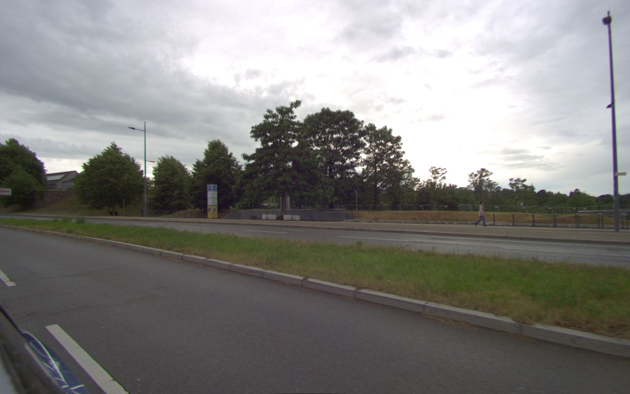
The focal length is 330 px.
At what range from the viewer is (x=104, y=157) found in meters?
43.0

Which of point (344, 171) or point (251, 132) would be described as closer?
point (251, 132)

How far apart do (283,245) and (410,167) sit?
48403mm

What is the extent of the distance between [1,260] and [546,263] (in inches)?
516

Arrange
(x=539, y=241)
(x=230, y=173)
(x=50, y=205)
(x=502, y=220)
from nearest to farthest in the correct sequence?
1. (x=539, y=241)
2. (x=502, y=220)
3. (x=230, y=173)
4. (x=50, y=205)

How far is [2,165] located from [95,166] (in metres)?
36.7

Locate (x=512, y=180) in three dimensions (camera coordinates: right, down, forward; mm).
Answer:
(47705, -3616, 77240)

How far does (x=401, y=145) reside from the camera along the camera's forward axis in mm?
44432

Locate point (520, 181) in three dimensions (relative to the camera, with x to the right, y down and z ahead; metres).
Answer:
(49.02, -3.34, 76.40)

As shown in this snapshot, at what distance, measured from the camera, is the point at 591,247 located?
33.3 feet

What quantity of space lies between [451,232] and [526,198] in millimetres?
73944

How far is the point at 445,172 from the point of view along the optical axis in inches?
2329

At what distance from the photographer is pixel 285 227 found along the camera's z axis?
795 inches

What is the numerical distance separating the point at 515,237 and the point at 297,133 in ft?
74.8

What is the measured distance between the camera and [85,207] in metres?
49.2

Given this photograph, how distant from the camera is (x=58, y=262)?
8347 millimetres

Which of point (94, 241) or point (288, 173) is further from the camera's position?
point (288, 173)

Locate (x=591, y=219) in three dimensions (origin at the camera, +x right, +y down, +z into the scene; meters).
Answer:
(18.04, 1.48, 20.97)

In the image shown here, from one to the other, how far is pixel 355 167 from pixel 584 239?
109ft

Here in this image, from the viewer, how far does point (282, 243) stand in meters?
10.2

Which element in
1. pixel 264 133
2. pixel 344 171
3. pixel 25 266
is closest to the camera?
pixel 25 266

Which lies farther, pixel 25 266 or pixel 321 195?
pixel 321 195

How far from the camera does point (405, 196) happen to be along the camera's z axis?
43974 millimetres
